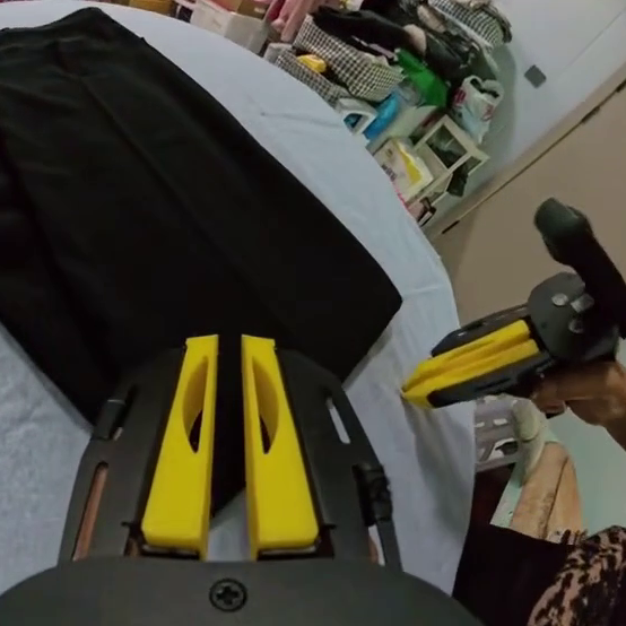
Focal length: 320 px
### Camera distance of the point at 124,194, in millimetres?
196 millimetres

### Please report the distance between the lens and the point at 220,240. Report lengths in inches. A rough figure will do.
9 inches

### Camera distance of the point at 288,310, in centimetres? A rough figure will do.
23 centimetres

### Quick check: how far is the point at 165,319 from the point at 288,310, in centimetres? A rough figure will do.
9 centimetres

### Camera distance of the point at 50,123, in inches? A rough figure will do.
7 inches

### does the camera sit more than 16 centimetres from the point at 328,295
yes

